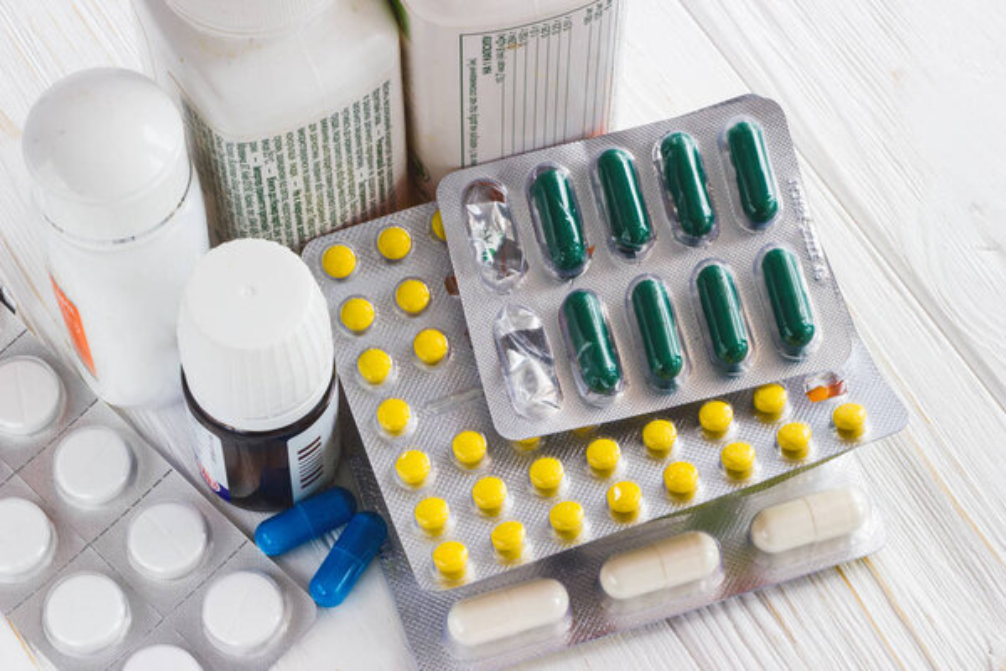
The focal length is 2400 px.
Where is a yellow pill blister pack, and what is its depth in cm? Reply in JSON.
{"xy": [545, 477], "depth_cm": 40.9}
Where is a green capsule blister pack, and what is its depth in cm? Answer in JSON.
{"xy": [643, 270], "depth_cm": 42.1}
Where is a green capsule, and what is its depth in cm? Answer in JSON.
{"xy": [560, 222], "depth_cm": 41.9}
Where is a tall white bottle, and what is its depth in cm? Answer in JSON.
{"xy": [116, 225], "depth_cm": 38.4}
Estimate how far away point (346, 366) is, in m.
0.420
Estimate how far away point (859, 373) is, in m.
0.423
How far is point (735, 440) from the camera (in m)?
0.417
